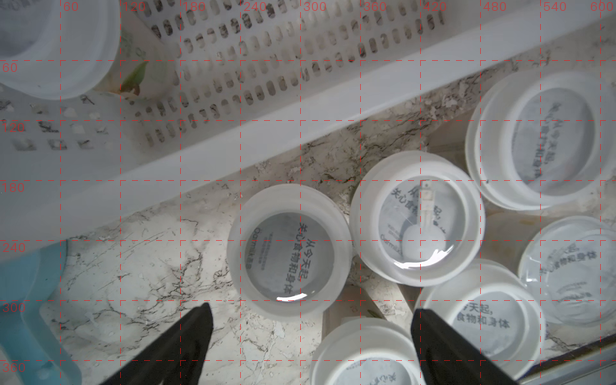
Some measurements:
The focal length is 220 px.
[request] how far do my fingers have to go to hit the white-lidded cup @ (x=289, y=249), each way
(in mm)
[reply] 11 millimetres left / 14 millimetres up / 27 millimetres forward
